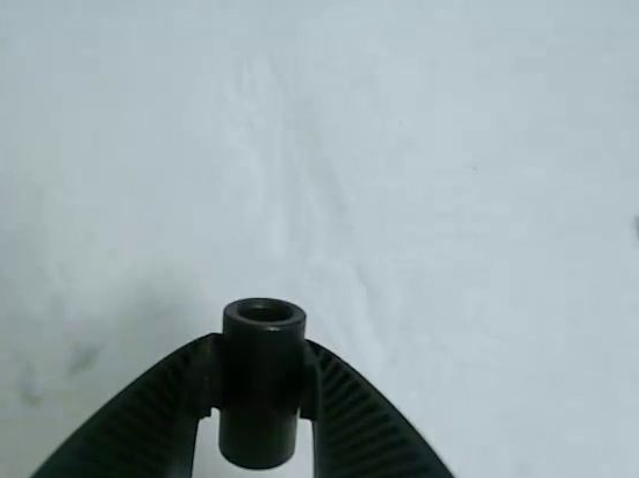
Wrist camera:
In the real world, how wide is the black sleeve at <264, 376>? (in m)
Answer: 0.020 meters.
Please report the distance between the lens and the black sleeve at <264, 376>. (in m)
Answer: 0.124 meters.
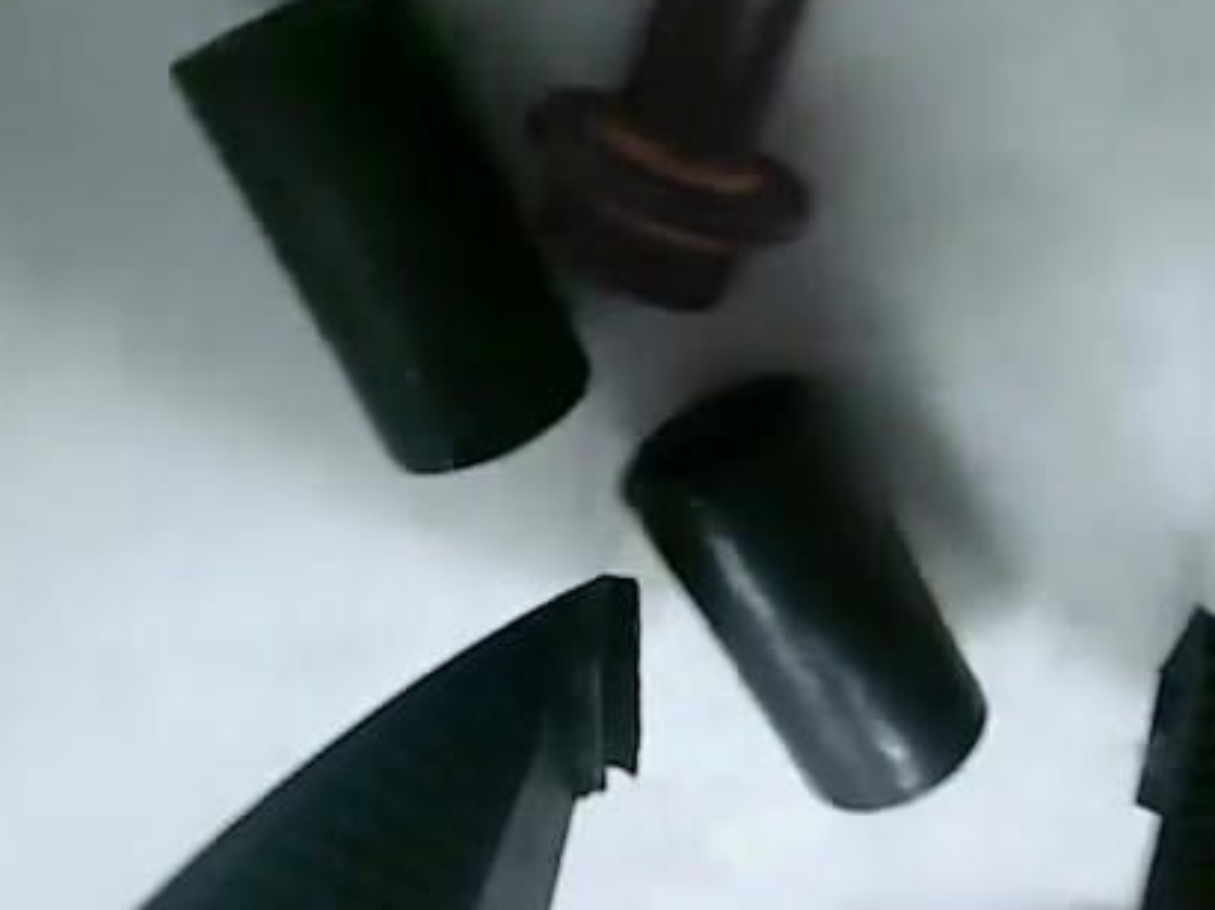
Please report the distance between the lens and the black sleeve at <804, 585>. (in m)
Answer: 0.110 meters.
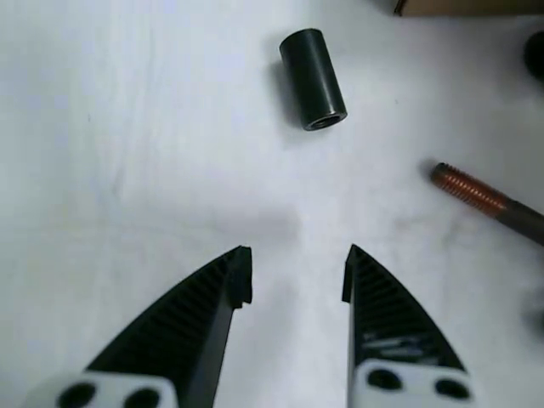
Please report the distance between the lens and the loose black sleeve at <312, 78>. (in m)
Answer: 0.152 meters.
